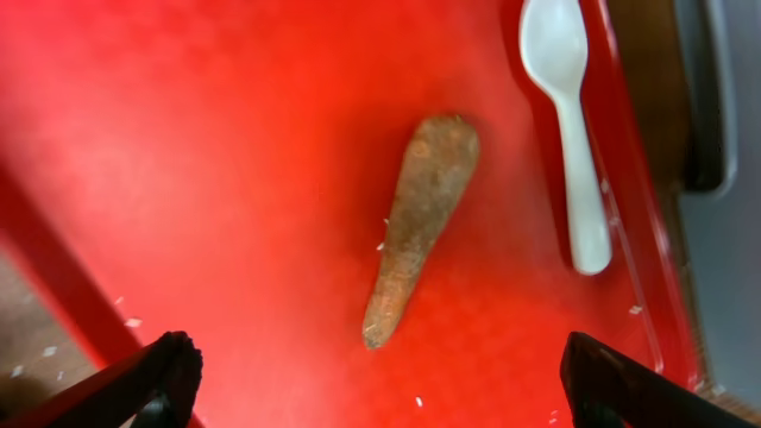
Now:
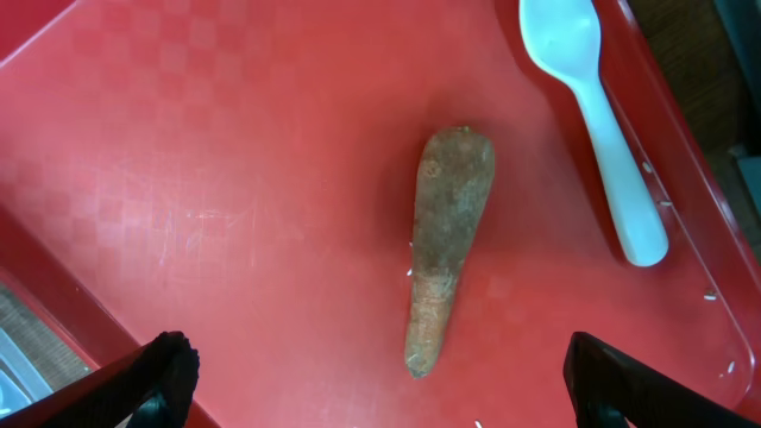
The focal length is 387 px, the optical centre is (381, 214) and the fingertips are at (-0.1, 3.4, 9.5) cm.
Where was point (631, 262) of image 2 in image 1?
[577, 269]
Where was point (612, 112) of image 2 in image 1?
[585, 129]
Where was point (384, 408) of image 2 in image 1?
[332, 377]
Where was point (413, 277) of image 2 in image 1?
[384, 251]
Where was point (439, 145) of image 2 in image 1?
[431, 128]
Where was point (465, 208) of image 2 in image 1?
[446, 192]
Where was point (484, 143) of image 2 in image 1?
[472, 134]
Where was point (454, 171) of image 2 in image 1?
[442, 155]
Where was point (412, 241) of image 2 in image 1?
[389, 217]
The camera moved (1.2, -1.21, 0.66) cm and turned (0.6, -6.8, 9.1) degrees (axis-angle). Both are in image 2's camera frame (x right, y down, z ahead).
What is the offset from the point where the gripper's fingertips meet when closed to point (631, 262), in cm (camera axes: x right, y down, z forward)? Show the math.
In image 1: (577, 269)
Lens distortion: small
Without the rotation = (577, 269) rotated by (-0.6, 6.8, -9.1) degrees = (646, 239)
Disparity in y = 239 - 262 = -23 px
Pixels from centre = 239 - 214 = 25 px
Depth = (focal length * move down - pixels from centre * move ahead) / disparity = (387 * (-1.21) - 25 * 0.66) / (-23) = (-468.27 - 16.5) / (-23) = -484.77 / (-23) = 21.1 cm
Right of the camera ~ 13.9 cm
Down from the camera ~ 2.6 cm
From the fingertips = (right, down, depth) - fingertips = (13.9, 2.6, 21.1) - (-0.1, 3.4, 9.5) = (14.0, -0.8, 11.6) cm
Is that point where the fingertips would close? no
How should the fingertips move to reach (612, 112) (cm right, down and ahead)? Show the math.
In image 1: (585, 129)
Lens distortion: small
Without the rotation = (585, 129) rotated by (-0.6, 6.8, -9.1) degrees = (630, 90)
Disparity in y = 90 - 112 = -22 px
Pixels from centre = 90 - 214 = -124 px
Depth = (focal length * move down - pixels from centre * move ahead) / disparity = (387 * (-1.21) - (-124) * 0.66) / (-22) = (-468.27 - (-81.84)) / (-22) = -386.43 / (-22) = 17.6 cm
Right of the camera ~ 10.7 cm
Down from the camera ~ -4.7 cm
From the fingertips = (right, down, depth) - fingertips = (10.7, -4.7, 17.6) - (-0.1, 3.4, 9.5) = (10.8, -8.1, 8.1) cm
Is that point where the fingertips would close? no
